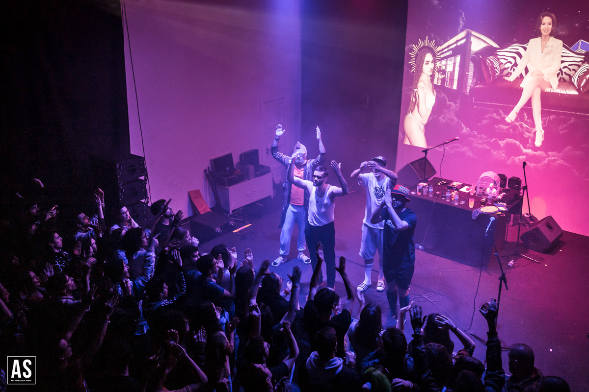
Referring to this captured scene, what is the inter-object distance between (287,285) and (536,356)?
105 inches

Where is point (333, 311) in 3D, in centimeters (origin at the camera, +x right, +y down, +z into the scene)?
(31, 92, 333)

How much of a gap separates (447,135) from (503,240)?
7.65 ft

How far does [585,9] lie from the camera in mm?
6082

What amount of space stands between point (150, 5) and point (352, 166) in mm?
4933

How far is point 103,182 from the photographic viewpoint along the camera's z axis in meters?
5.73

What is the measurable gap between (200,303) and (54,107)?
3.82 m

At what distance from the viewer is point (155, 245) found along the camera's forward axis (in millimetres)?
4527

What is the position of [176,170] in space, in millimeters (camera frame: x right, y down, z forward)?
(-2069, -443, 7324)

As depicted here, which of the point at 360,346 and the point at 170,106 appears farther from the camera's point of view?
the point at 170,106

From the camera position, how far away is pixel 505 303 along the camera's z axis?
5.21 metres

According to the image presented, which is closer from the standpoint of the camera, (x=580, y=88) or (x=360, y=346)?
(x=360, y=346)

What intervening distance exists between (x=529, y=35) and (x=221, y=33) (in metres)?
5.17

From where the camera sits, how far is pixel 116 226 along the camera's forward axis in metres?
5.05

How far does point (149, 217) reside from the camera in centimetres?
600

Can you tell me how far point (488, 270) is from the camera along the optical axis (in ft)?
19.7

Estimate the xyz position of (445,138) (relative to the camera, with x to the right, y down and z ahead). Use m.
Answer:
(2.85, -1.09, 7.87)

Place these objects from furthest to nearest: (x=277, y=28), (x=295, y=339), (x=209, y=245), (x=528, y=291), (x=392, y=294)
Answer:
(x=277, y=28) → (x=209, y=245) → (x=528, y=291) → (x=392, y=294) → (x=295, y=339)

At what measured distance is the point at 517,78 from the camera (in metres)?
6.93

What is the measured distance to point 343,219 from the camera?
7719 mm

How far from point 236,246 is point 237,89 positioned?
10.3 feet

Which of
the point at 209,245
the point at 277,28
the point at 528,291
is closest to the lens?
the point at 528,291
